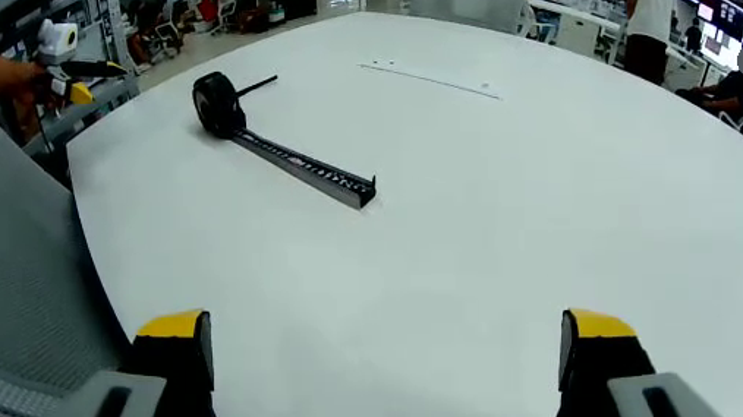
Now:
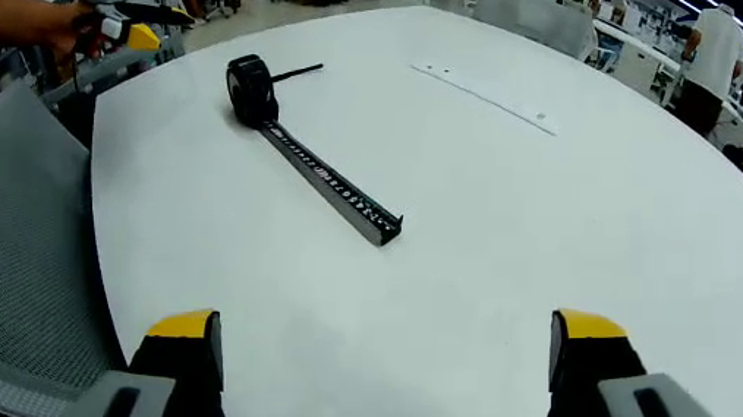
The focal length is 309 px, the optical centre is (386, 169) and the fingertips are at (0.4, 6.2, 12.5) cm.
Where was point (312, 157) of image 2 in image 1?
[284, 150]
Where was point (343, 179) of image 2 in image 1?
[316, 161]
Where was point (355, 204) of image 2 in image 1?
[331, 178]
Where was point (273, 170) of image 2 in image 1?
[248, 169]
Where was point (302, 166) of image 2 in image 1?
[276, 159]
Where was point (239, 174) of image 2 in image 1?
[220, 177]
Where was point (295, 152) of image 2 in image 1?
[268, 150]
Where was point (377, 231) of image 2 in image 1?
[355, 196]
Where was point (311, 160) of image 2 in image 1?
[283, 152]
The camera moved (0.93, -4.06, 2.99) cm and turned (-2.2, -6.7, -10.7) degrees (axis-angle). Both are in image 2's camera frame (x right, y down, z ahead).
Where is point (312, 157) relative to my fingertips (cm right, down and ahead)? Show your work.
In image 1: (284, 150)
Lens distortion: small
Without the rotation = (284, 150) rotated by (2.2, 6.7, 10.7) degrees = (328, 124)
Disparity in y = 124 - 157 = -33 px
Pixels from centre = 124 - 169 = -45 px
Depth = (focal length × move down - pixels from centre × move ahead) / disparity = (309 × (-4.06) - (-45) × 2.99) / (-33) = (-1254.54 - (-134.55)) / (-33) = -1119.99 / (-33) = 33.9 cm
Right of the camera = (x - centre x) × depth / focal length = (312 - 386) × 33.9 / 309 = -8.1 cm
Down from the camera = (y - centre y) × depth / focal length = (157 - 169) × 33.9 / 309 = -1.3 cm
Offset = (right, down, depth) - fingertips = (-8.1, -1.3, 33.9) - (0.4, 6.2, 12.5) = (-8.5, -7.5, 21.4) cm
Would closing now pinch that exact spot? no
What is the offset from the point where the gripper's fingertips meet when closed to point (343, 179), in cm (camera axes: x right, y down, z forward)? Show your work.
In image 1: (316, 161)
Lens distortion: small
Without the rotation = (316, 161) rotated by (2.2, 6.7, 10.7) degrees = (357, 140)
Disparity in y = 140 - 179 = -39 px
Pixels from centre = 140 - 169 = -29 px
Depth = (focal length × move down - pixels from centre × move ahead) / disparity = (309 × (-4.06) - (-29) × 2.99) / (-39) = (-1254.54 - (-86.71)) / (-39) = -1167.83 / (-39) = 29.9 cm
Right of the camera = (x - centre x) × depth / focal length = (343 - 386) × 29.9 / 309 = -4.2 cm
Down from the camera = (y - centre y) × depth / focal length = (179 - 169) × 29.9 / 309 = 1.0 cm
Offset = (right, down, depth) - fingertips = (-4.2, 1.0, 29.9) - (0.4, 6.2, 12.5) = (-4.6, -5.2, 17.4) cm
Would closing now pinch that exact spot? no
